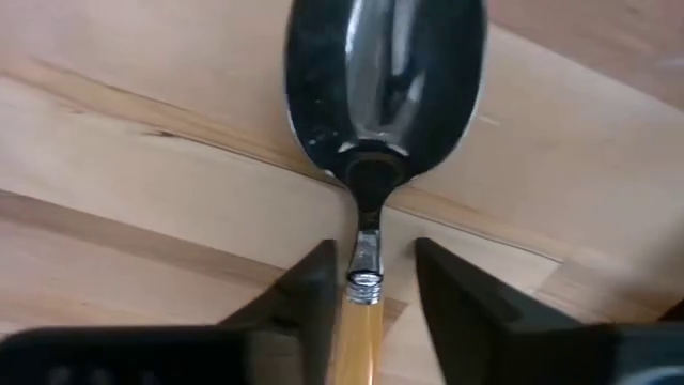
Q1. What is the Euclidean distance from the gripper fingertips to the spoon at (x=384, y=86)?
A1. 52 mm

